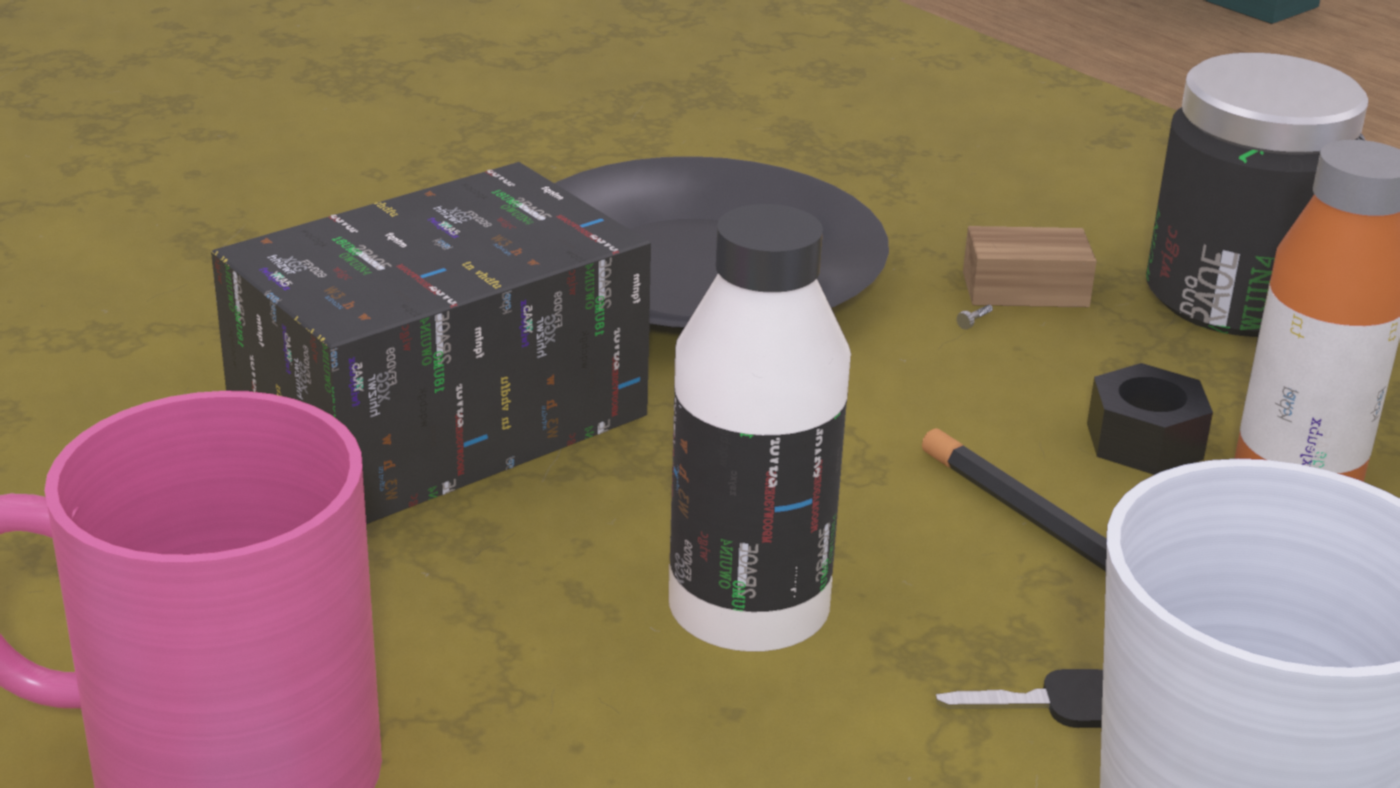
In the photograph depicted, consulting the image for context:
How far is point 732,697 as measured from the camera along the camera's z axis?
1.940 ft

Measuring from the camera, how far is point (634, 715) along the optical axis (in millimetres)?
583

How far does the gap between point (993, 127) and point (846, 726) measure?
451 millimetres

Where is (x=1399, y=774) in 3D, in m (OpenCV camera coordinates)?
(0.162, 0.088, 0.461)

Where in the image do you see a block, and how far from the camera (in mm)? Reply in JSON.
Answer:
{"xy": [1029, 266], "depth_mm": 796}

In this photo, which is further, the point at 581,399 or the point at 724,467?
the point at 581,399

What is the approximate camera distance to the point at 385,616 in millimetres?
619

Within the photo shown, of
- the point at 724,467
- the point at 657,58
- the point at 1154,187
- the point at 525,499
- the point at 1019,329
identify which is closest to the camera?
the point at 724,467

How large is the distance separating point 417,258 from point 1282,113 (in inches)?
12.85

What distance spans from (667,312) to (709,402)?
0.711 feet

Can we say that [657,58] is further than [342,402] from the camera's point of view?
Yes

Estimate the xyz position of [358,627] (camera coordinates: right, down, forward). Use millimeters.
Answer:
(-89, 61, 520)

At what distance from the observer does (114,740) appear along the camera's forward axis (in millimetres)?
512

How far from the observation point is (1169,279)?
79.3 centimetres

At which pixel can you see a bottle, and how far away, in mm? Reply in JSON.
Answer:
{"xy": [758, 439], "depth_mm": 570}

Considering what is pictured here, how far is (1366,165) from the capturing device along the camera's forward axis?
0.637 metres

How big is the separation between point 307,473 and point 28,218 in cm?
36.2

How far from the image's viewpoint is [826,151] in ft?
3.050

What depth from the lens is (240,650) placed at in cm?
49.0
